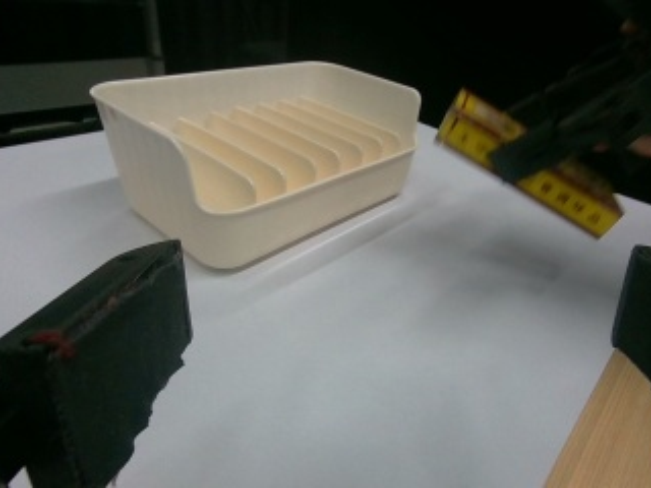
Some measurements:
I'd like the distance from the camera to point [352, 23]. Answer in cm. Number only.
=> 144.1
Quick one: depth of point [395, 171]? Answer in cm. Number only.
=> 38.1
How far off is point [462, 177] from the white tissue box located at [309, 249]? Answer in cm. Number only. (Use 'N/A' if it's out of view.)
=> N/A
